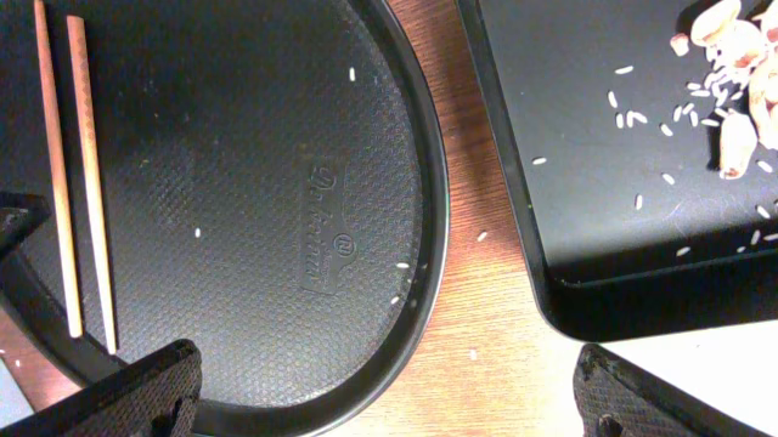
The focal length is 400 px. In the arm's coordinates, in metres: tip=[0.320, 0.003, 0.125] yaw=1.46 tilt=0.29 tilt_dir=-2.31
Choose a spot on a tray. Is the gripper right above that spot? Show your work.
Tray: at (620, 290)
Where the gripper would land: (440, 229)
Gap right in the picture ≈ 0.091 m
Gap up in the picture ≈ -0.028 m
Picture right, in the arm's axes = (cos(yaw), sin(yaw)) = (cos(1.46), sin(1.46)) = (0.111, 0.994)
Picture up, in the arm's axes = (-sin(yaw), cos(yaw)) = (-0.994, 0.111)
Move = gap right × picture right + gap up × picture up = 0.091 × (0.111, 0.994) + (-0.028) × (-0.994, 0.111) = (0.038, 0.087) m
Goal = tip + move = (0.320, 0.003) + (0.038, 0.087) = (0.358, 0.090) m
Distance to move = √(0.038² + 0.087²) = 0.095 m
Lined up (within 0.02 m)? 0.095 ≥ 0.02, so no
